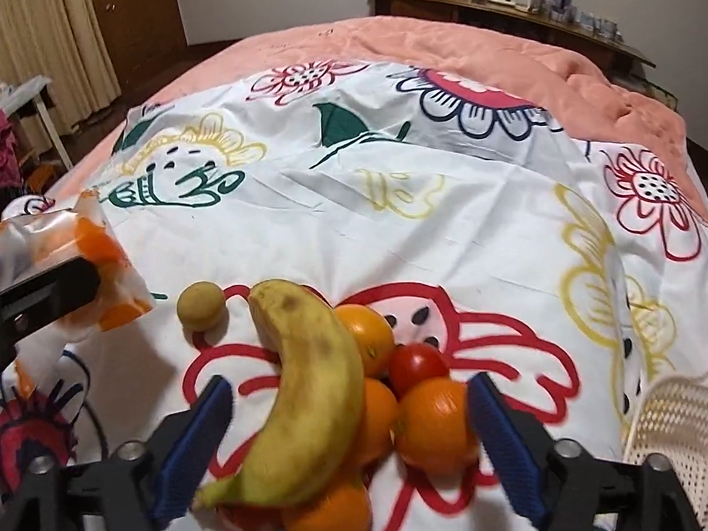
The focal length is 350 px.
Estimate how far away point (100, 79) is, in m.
2.13
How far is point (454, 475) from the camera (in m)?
0.13
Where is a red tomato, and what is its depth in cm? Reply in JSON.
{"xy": [414, 364], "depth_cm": 15.8}
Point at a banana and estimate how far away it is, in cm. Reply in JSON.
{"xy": [303, 441], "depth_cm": 10.7}
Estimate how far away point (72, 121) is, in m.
2.13
